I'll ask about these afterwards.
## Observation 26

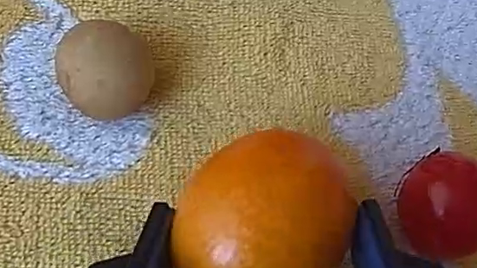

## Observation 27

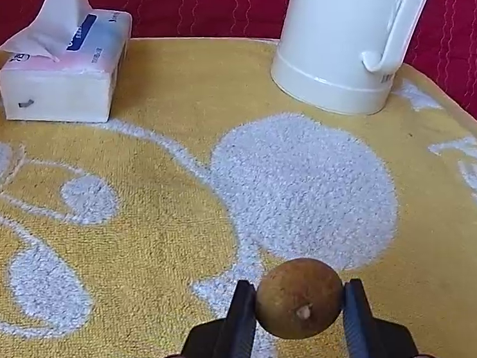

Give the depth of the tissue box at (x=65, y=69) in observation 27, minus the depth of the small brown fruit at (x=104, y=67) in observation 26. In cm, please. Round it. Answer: 11 cm
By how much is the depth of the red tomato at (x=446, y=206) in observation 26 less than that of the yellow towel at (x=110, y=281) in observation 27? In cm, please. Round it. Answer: 6 cm
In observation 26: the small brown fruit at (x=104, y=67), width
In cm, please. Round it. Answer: 3 cm
